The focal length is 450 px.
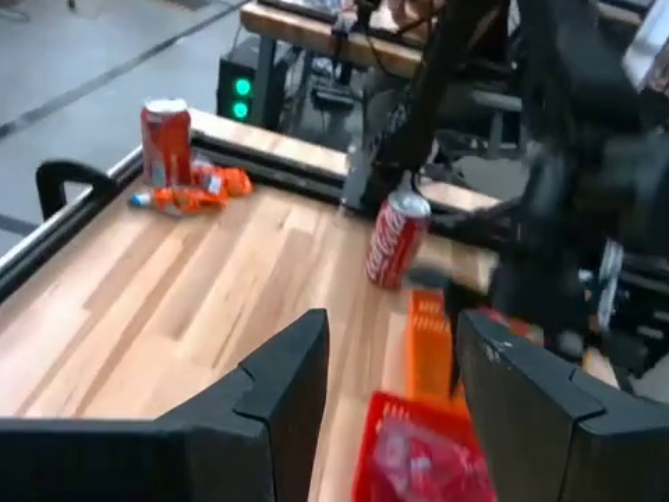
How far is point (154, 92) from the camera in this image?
2.822 m

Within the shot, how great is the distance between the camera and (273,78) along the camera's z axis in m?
1.949

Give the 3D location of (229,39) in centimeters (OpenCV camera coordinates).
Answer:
(-87.8, -177.0, 383.0)

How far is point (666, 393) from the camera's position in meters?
1.804

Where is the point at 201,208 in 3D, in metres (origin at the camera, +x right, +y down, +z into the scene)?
(-0.194, -0.062, 0.671)

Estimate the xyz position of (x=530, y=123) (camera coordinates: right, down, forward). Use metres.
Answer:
(0.155, -0.101, 0.349)

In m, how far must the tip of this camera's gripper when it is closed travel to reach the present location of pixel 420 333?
0.477

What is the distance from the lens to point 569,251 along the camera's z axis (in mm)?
325

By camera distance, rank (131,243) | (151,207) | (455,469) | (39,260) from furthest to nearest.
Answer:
(151,207) > (131,243) > (39,260) > (455,469)

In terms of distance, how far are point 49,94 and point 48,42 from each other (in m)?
0.759

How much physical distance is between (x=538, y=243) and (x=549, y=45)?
155 millimetres

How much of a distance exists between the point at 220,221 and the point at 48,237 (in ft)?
0.688

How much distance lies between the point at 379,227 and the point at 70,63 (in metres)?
3.076

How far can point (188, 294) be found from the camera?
21.42 inches

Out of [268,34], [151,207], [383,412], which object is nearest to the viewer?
[383,412]

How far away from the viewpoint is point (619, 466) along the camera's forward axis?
0.050 metres

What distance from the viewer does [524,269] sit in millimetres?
332

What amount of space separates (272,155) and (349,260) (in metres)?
0.269

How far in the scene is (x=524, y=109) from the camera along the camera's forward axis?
358 millimetres

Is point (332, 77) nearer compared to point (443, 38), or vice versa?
point (443, 38)

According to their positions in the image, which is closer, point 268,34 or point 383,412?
point 383,412

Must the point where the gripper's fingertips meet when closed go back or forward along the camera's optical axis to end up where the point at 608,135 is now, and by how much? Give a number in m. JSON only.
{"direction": "forward", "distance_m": 0.201}

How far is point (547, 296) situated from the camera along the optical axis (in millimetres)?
328

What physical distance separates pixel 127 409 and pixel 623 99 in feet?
1.606

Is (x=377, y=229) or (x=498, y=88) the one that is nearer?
(x=377, y=229)

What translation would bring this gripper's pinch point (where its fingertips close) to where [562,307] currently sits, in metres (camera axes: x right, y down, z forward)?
(0.154, 0.022, 0.218)

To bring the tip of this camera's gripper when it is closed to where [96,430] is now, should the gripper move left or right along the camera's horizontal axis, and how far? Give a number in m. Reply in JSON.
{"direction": "left", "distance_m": 0.034}
